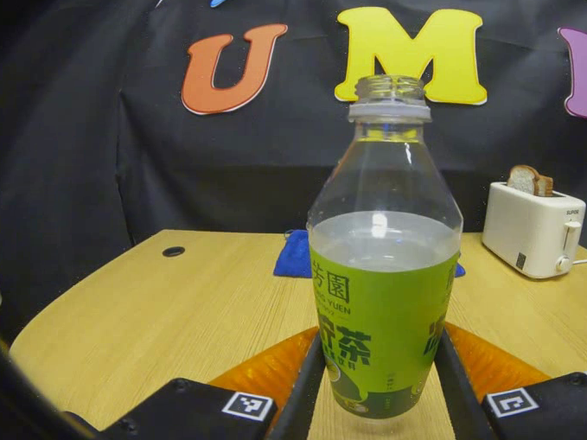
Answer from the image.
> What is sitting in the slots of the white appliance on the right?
Slices of bread are sitting in the white toaster.
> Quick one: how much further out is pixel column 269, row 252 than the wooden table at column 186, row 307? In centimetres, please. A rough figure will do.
~18 centimeters.
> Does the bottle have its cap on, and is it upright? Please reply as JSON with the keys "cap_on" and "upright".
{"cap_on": false, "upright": true}
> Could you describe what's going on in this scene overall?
A gripper with orange fingers and black-and-white markers is at a clear bottle with a green label, above a light wooden table. Behind it are a blue cloth-like item and a white toaster with bread in it. Large colourful letters hang on a black backdrop at the back.
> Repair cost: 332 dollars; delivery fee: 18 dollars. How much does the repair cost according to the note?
332 dollars
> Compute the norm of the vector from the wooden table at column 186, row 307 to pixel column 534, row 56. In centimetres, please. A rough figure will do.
~87 centimeters.
